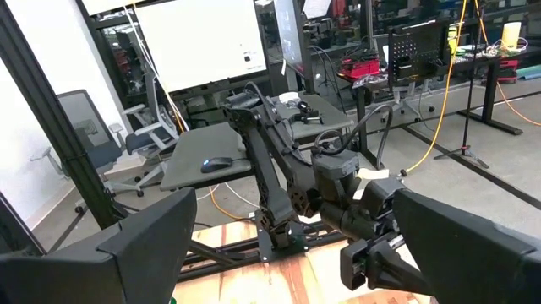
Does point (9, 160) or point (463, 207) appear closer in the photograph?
point (463, 207)

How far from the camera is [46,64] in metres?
2.621

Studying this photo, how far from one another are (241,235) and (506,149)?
8.947ft

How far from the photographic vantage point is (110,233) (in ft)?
0.222

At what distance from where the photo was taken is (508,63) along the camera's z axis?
3.551 metres

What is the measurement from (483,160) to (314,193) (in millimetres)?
2586

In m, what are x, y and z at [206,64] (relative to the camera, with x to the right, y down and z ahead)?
(-0.762, -0.960, 3.015)

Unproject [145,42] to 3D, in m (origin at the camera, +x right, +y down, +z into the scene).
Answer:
(-1.357, -1.139, 2.839)

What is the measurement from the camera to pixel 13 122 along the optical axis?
2352mm

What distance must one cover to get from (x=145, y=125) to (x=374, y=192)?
2930 millimetres

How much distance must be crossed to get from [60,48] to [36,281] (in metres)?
3.558

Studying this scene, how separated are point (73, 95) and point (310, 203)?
2999mm

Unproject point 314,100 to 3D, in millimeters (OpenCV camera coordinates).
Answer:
(189, -250, 1350)

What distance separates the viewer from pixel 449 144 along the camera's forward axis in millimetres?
2658

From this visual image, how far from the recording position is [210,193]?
267.3 cm

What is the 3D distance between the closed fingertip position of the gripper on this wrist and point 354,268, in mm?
250

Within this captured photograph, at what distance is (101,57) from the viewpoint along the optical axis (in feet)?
9.784

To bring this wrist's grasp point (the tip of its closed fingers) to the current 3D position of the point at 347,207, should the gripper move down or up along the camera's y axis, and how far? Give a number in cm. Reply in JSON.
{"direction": "down", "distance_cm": 6.4}

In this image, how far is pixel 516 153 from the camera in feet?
7.768

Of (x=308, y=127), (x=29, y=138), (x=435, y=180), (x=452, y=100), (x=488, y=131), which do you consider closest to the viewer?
(x=308, y=127)

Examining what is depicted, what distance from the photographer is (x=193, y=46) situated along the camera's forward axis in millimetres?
2922

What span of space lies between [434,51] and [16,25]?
2.413m

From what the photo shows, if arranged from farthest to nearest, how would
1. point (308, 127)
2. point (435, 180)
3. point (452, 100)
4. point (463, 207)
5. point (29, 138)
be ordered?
1. point (452, 100)
2. point (29, 138)
3. point (435, 180)
4. point (463, 207)
5. point (308, 127)

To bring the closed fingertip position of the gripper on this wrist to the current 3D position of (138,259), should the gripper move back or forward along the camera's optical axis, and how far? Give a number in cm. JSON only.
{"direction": "back", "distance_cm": 4.2}

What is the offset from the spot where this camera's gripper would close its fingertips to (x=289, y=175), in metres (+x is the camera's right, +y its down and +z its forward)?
(0.014, 0.024, 0.388)

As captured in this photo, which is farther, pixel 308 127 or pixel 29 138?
pixel 29 138
